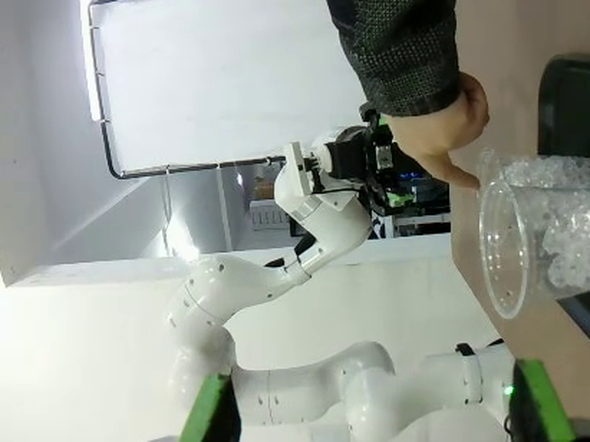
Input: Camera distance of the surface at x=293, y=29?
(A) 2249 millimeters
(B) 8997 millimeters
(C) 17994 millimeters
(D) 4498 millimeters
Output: A
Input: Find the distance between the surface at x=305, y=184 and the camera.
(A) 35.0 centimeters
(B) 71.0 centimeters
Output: B
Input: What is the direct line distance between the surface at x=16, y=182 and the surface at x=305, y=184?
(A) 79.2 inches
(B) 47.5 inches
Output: A
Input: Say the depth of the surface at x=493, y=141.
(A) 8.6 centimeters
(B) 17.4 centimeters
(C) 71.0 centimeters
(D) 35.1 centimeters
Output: C
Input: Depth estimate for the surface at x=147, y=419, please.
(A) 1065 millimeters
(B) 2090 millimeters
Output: B
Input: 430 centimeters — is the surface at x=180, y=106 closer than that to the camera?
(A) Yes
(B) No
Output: A
